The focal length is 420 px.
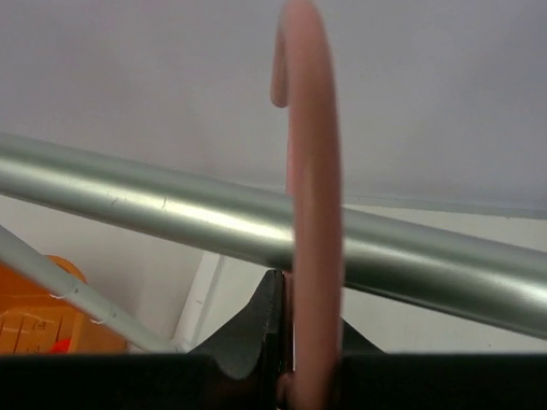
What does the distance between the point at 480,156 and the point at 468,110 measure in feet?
0.318

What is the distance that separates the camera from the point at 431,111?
21.26 inches

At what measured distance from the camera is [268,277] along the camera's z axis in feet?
0.436

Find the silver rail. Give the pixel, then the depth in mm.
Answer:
(159, 214), 115 mm

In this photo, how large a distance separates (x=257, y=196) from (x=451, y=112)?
495 mm

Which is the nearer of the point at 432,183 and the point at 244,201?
the point at 244,201

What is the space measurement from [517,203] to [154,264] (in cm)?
60.3

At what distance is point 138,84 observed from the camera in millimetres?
596

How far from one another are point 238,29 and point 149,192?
1.389 ft

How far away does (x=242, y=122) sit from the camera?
0.622 metres

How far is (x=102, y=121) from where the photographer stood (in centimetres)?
67.9

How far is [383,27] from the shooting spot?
1.493ft

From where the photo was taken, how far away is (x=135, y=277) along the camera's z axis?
69.5 cm

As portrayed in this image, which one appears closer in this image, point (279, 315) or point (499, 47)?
point (279, 315)

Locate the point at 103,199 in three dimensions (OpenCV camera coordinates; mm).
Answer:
(-48, -1, 121)

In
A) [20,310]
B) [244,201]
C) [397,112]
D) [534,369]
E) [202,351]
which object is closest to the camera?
[534,369]

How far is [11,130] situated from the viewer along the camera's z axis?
74.7cm

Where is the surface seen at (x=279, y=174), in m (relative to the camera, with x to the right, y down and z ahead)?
(0.010, -0.050, 0.717)
